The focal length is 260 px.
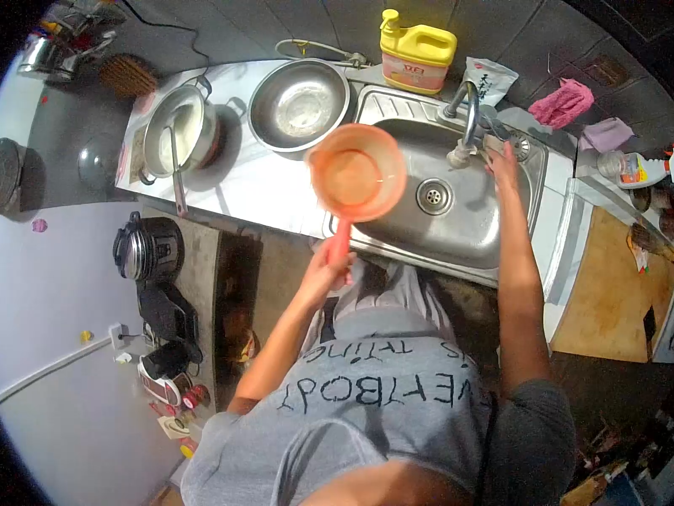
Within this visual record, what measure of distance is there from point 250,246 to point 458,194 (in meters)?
1.147

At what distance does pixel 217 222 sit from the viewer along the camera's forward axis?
1.480 meters

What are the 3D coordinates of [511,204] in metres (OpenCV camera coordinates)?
(0.302, -0.086, 0.372)

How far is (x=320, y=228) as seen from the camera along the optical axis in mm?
652

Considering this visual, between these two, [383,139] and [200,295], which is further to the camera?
[200,295]

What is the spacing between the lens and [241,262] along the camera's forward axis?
1425 millimetres

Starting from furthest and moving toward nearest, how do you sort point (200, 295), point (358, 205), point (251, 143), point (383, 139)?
point (200, 295), point (251, 143), point (358, 205), point (383, 139)

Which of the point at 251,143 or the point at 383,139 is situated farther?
the point at 251,143

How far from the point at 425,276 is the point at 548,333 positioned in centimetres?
85.0

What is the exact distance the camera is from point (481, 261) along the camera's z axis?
673 mm

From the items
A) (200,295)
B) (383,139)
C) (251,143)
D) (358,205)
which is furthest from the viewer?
(200,295)

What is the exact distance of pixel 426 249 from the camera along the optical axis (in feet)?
2.373

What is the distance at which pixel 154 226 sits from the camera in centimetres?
87.3

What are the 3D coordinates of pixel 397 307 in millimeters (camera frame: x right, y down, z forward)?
(111, 101, 464)

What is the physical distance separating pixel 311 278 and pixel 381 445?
28.1cm

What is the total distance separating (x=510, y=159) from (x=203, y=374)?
1552mm

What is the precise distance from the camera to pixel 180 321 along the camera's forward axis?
1076 mm

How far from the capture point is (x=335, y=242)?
1.451ft

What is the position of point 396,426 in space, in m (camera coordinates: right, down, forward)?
(0.047, 0.146, 0.178)

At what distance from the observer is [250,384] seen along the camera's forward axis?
0.369 metres

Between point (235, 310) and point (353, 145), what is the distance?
1.273 m

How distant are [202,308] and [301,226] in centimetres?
74.9
